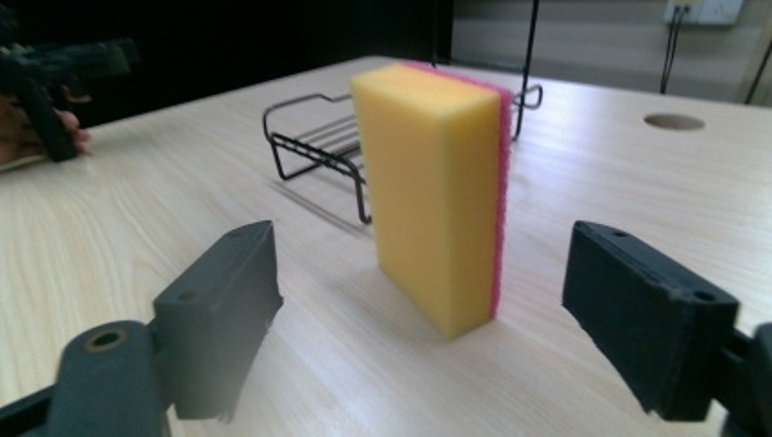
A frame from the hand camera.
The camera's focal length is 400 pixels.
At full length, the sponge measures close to 117 mm.
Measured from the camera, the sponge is 128 mm away.
